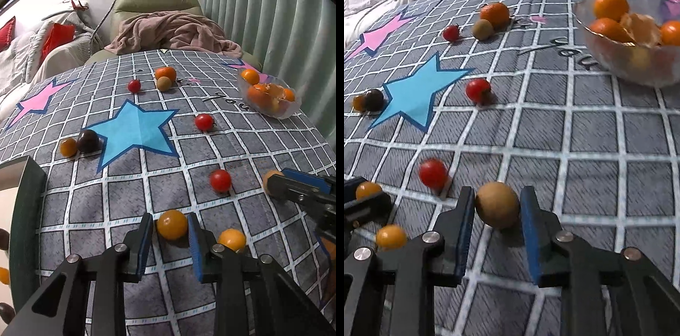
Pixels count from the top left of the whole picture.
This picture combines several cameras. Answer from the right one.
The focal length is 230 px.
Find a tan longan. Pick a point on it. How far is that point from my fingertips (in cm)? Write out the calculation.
Where the fingertips would meet: pixel (498, 200), depth ≈ 12.9 cm
Tan longan: pixel (497, 204), depth ≈ 11.7 cm
Forward = object depth - fingertip depth = 11.7 - 12.9 = -1.2 cm
Right of the fingertips ≈ 0.0 cm
Down from the fingertips ≈ -0.1 cm
Distance = √(forward² + right² + down²) = √((-1.2)² + 0.0² + (-0.1)²) = 1.2 cm
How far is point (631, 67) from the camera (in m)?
0.143
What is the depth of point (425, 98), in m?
0.225
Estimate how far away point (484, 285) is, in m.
0.111
